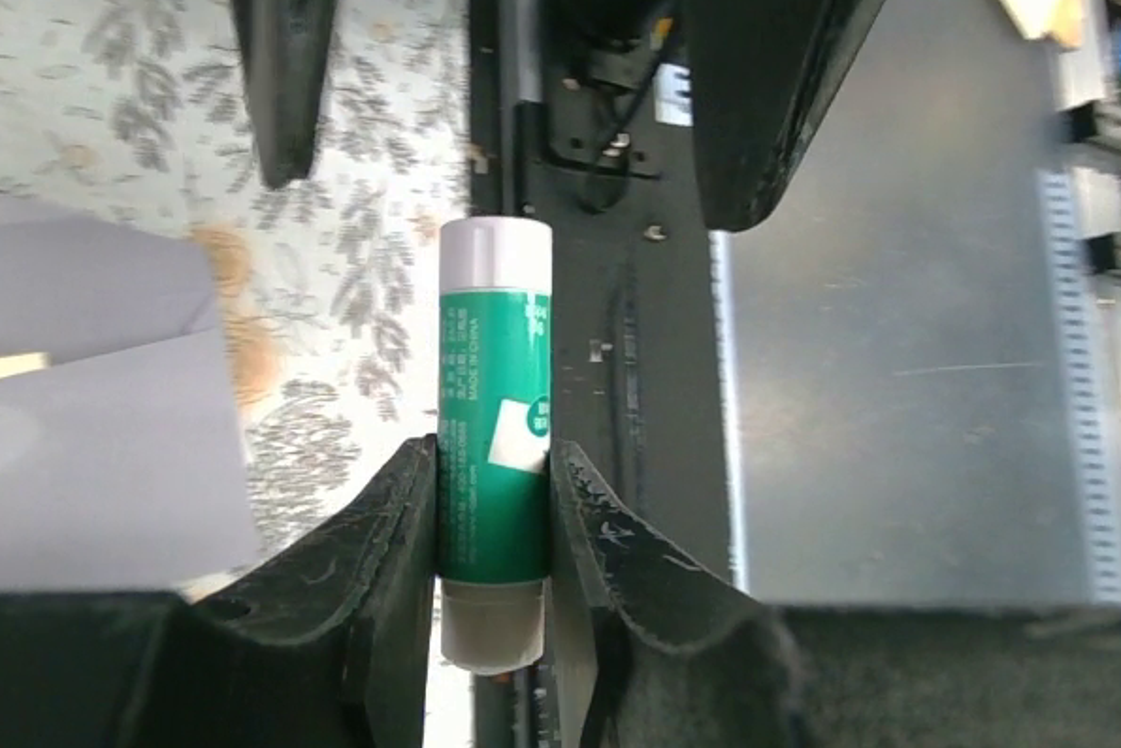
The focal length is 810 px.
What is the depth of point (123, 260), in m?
0.315
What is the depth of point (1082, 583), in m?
0.575
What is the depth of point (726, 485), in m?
0.435
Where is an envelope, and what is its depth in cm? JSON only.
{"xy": [49, 479], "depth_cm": 29.3}
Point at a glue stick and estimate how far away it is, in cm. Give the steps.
Pixel: (492, 566)
Opposite edges: (491, 673), (496, 217)
Apparent span = √((496 - 491)² + (673 - 217)²) = 456 px
Actual span ≈ 7.5 cm
Distance from the camera = focal length × actual span / apparent span = 810 × 7.5 / 456 = 13.3 cm
